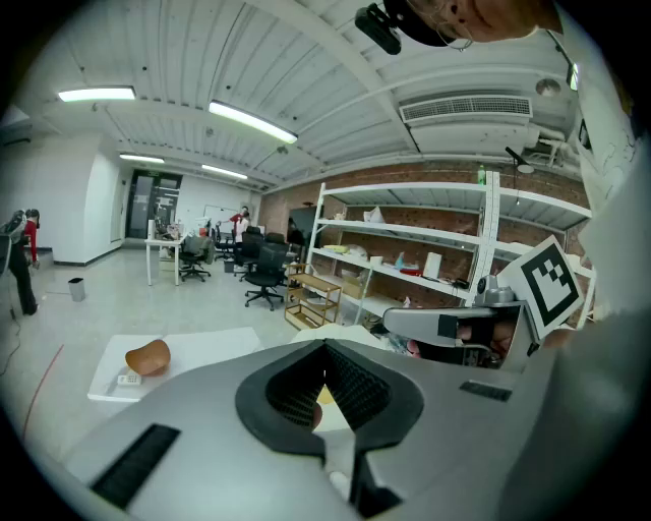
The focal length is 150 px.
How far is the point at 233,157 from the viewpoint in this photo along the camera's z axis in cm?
325.2

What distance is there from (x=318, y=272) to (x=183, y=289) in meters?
2.587

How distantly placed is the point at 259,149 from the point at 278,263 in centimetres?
266.5

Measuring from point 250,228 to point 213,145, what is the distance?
2.246 metres

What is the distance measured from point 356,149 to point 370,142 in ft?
1.113

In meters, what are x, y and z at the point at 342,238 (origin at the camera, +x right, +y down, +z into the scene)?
(0.294, -0.413, 2.749)

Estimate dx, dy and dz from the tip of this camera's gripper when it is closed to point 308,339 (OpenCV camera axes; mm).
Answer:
(-150, 589, 1073)

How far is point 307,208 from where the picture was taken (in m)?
2.730

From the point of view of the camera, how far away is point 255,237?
337.1 centimetres

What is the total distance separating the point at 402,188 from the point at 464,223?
0.887 meters

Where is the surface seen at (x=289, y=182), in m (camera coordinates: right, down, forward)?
(-1.100, -2.371, 4.265)

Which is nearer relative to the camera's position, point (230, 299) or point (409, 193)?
point (409, 193)

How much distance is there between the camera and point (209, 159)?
121.47 inches

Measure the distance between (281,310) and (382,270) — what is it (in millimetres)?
1695

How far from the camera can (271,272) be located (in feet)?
8.210

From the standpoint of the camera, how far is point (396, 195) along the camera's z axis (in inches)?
67.42

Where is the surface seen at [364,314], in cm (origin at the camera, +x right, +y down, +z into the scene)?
(57.4, 79.7, 218.0)

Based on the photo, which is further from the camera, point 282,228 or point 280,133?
point 282,228

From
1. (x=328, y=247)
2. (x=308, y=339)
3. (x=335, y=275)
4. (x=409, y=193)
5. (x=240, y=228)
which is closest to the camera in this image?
(x=308, y=339)

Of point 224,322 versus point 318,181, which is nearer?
point 224,322

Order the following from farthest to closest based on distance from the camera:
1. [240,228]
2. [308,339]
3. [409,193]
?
1. [240,228]
2. [409,193]
3. [308,339]

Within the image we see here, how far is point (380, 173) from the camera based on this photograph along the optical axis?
2271 mm

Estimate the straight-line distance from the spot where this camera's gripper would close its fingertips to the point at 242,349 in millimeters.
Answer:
1094

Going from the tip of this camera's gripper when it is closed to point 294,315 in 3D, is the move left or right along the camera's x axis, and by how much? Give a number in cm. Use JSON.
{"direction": "left", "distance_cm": 42.9}

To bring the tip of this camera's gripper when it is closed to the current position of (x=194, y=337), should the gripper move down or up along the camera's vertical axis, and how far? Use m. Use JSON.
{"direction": "down", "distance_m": 0.472}

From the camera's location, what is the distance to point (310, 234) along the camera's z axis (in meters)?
2.729

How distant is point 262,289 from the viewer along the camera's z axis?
7.902 ft
